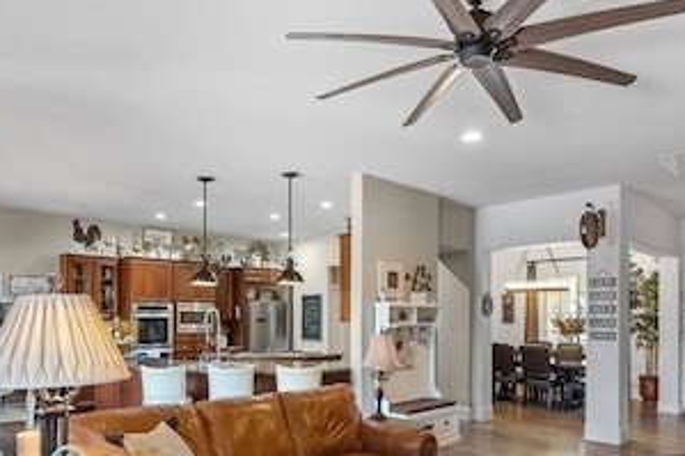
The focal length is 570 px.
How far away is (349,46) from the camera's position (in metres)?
3.20

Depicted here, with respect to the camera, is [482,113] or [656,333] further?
[656,333]

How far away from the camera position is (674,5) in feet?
6.95

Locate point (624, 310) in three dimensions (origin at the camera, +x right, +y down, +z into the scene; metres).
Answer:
(3.03, 0.93, 6.04)

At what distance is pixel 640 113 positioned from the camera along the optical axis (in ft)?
13.7

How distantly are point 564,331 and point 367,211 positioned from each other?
627 cm

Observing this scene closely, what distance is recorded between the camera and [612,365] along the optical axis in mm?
5935

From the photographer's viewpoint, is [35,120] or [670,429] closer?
[35,120]

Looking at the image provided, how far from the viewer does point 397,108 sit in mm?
4150

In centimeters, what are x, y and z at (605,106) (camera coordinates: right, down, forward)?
(180, -78, 406)

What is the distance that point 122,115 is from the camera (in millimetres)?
4322

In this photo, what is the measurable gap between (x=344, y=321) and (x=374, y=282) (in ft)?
10.5

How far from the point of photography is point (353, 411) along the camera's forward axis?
383 centimetres

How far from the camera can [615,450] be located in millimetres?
5522

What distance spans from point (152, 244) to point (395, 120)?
561cm

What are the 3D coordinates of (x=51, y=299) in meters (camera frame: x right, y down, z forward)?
(-0.91, 0.23, 1.76)

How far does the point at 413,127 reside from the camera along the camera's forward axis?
4482 mm

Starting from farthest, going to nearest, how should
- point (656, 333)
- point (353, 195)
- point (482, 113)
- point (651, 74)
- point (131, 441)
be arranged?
1. point (656, 333)
2. point (353, 195)
3. point (482, 113)
4. point (651, 74)
5. point (131, 441)

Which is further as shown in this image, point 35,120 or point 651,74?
point 35,120

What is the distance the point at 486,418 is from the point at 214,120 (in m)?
5.25

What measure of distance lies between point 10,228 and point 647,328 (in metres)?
9.39

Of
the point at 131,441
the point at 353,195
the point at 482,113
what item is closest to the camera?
the point at 131,441

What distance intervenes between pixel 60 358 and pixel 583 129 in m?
4.09
